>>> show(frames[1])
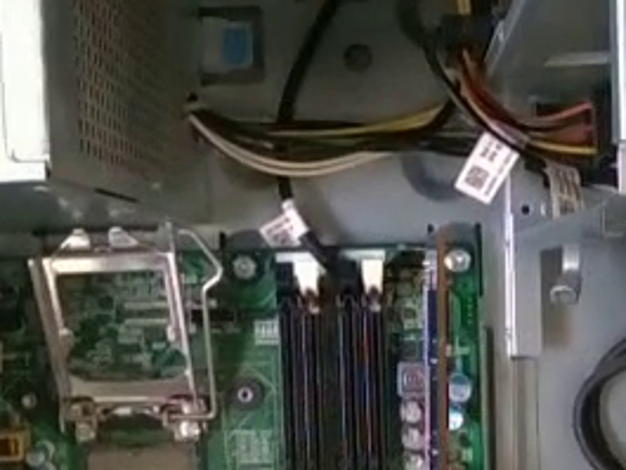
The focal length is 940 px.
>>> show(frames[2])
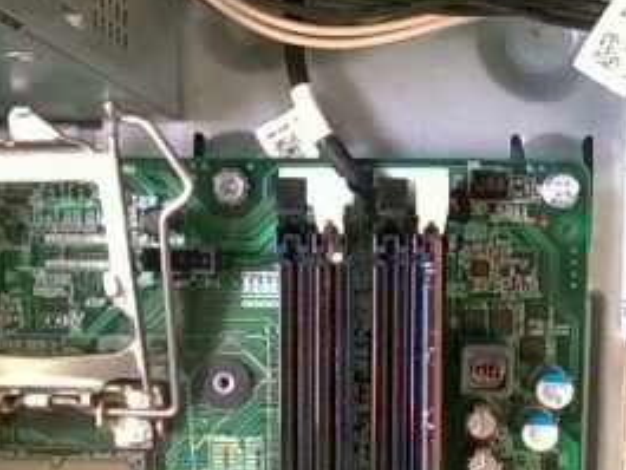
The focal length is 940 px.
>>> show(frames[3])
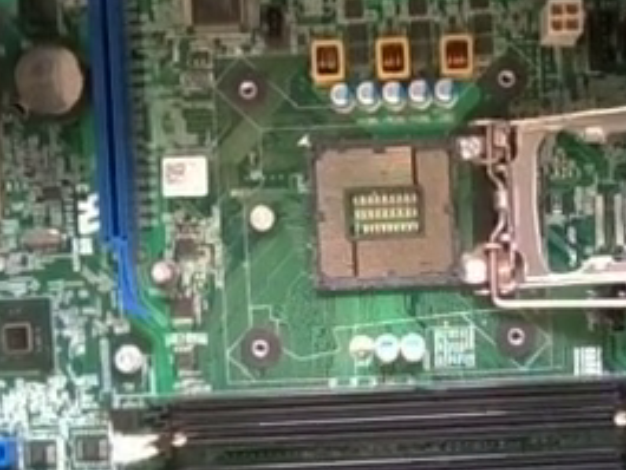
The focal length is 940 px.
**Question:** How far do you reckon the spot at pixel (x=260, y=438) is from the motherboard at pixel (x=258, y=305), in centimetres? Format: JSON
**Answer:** {"answer_cm": 3.9}

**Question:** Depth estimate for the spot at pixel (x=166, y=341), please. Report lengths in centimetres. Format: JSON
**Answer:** {"answer_cm": 27.7}

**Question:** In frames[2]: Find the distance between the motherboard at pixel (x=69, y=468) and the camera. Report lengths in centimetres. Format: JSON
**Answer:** {"answer_cm": 21.0}

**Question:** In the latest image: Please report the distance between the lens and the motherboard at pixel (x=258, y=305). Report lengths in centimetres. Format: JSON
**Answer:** {"answer_cm": 27.6}

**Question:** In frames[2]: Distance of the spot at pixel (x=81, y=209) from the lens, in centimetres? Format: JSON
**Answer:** {"answer_cm": 21.2}

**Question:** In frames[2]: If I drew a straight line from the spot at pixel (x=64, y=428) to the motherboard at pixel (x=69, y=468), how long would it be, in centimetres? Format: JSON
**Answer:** {"answer_cm": 0.9}

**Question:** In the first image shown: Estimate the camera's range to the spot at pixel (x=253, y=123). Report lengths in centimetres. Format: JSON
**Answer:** {"answer_cm": 31.2}

